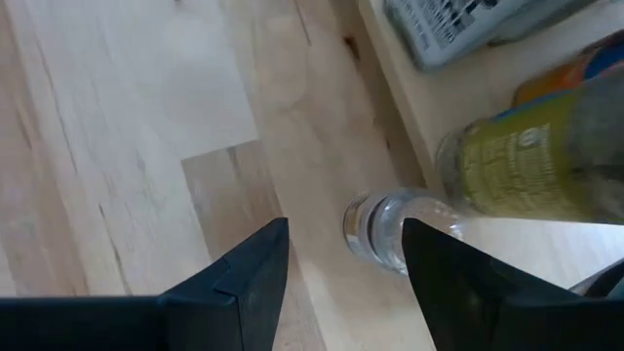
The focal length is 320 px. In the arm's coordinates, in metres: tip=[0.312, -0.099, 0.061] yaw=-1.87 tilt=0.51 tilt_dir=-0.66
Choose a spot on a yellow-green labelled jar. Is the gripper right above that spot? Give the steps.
Yellow-green labelled jar: pixel (531, 161)
Where the gripper would land: (312, 223)
Gap right in the picture ≈ 0.050 m
Gap up in the picture ≈ 0.022 m
Picture right, in the arm's axes = (cos(yaw), sin(yaw)) = (cos(-1.87), sin(-1.87)) = (-0.295, -0.956)
Picture up, in the arm's axes = (-sin(yaw), cos(yaw)) = (0.956, -0.295)
Move = gap right · picture right + gap up · picture up = 0.050 · (-0.295, -0.956) + 0.022 · (0.956, -0.295) = (0.006, -0.054) m
Goal = tip + move = (0.312, -0.099) + (0.006, -0.054) = (0.318, -0.153) m
Distance to move = √(0.006² + (-0.054)²) = 0.054 m
Lined up (within 0.02 m)? 0.054 ≥ 0.02, so no
